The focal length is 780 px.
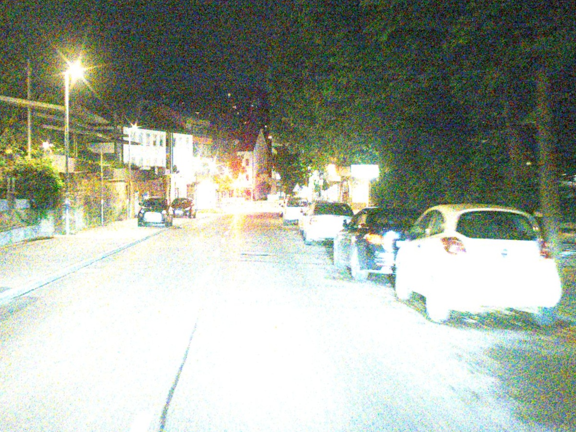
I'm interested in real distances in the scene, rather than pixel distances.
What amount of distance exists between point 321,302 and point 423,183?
17832mm

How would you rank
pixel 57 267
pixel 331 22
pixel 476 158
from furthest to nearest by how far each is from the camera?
1. pixel 476 158
2. pixel 331 22
3. pixel 57 267

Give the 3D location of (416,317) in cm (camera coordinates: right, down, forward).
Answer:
(173, 131, 1064)

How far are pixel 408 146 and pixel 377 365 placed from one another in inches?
1008

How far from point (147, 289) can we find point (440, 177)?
56.2ft

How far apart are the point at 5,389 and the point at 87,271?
1130 cm

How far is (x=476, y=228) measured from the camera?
1005cm

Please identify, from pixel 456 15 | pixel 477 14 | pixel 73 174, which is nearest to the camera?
pixel 477 14

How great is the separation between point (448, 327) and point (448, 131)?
16.9 meters

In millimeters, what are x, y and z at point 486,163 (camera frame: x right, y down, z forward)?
(5282, -1326, 20872)

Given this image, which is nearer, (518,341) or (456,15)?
(518,341)

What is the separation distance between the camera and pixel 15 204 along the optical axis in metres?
23.7

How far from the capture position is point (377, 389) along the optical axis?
6.51 meters

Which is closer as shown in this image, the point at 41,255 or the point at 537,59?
the point at 537,59

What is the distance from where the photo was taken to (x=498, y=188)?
67.5 feet

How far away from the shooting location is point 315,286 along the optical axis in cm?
1420

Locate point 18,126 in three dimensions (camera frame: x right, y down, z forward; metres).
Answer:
(-26.78, -8.48, 76.47)

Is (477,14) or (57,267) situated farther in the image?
(57,267)

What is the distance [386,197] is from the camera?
37391 millimetres

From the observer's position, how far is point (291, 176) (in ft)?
251

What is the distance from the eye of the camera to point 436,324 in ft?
33.4

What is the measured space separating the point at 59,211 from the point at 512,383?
23602 millimetres

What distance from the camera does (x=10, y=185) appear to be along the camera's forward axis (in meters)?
27.4
